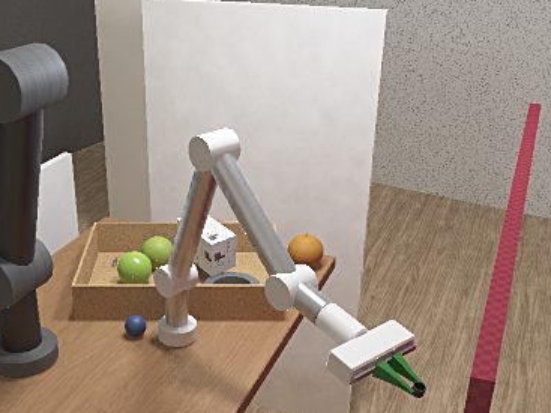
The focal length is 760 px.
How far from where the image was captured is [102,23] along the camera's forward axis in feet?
8.859

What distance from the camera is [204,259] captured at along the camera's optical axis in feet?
5.044

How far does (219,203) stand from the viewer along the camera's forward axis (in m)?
2.059

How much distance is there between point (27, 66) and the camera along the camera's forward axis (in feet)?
3.382

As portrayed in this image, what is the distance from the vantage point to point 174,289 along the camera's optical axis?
1289 mm

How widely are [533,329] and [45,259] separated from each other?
2020 millimetres

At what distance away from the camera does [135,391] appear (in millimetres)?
1211

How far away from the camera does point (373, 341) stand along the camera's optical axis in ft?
3.366

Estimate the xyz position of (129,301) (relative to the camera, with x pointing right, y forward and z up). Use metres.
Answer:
(-0.273, 1.401, -0.177)

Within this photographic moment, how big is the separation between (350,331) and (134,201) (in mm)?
2009

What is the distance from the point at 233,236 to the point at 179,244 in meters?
0.290

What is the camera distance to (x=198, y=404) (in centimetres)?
118.6

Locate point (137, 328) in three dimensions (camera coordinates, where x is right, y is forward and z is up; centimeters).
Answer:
(-24.9, 134.3, -21.9)

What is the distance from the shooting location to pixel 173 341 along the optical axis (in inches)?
52.32

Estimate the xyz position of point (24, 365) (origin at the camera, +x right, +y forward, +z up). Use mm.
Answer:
(-418, 1220, -265)
